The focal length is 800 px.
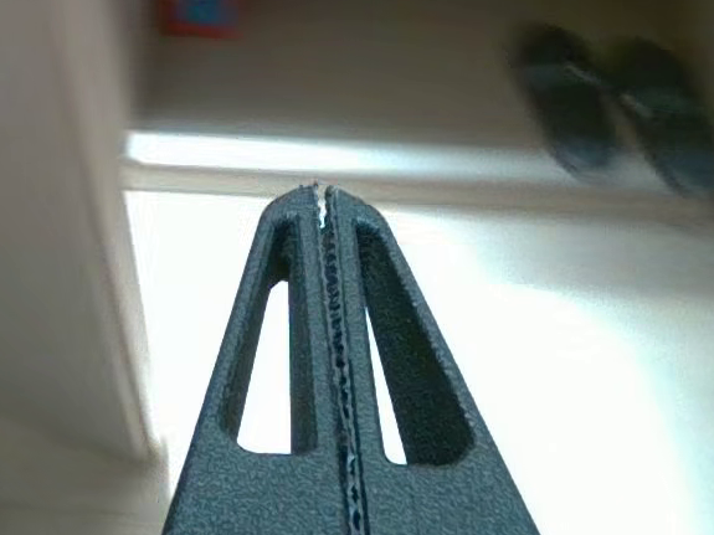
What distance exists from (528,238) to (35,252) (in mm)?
696

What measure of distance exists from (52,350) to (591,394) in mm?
620

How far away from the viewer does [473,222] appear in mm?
1104

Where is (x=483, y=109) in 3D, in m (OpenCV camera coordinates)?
(0.171, -0.219, 1.143)

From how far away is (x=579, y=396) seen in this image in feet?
3.217

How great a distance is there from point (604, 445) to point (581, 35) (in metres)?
0.613

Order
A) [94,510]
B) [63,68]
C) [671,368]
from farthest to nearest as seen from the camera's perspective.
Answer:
[671,368] > [94,510] > [63,68]

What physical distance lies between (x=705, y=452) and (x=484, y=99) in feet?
1.726

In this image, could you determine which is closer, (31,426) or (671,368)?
(31,426)

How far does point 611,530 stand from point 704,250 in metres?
0.416

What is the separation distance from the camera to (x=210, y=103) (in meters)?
1.110

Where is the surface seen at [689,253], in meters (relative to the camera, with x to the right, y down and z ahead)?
(0.427, -0.018, 1.111)

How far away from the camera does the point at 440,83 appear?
1.162 meters

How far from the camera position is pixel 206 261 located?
102.9cm

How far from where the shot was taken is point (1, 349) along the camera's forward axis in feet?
2.387

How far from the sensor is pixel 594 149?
3.604 feet

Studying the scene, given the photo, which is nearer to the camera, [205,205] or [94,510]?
[94,510]

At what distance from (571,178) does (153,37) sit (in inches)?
24.46

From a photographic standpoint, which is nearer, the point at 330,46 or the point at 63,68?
the point at 63,68

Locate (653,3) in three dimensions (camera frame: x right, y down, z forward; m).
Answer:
(0.442, -0.400, 1.274)

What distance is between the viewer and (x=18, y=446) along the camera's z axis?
33.45 inches

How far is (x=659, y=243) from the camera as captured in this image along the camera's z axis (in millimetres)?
1111

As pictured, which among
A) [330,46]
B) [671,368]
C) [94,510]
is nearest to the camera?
[94,510]
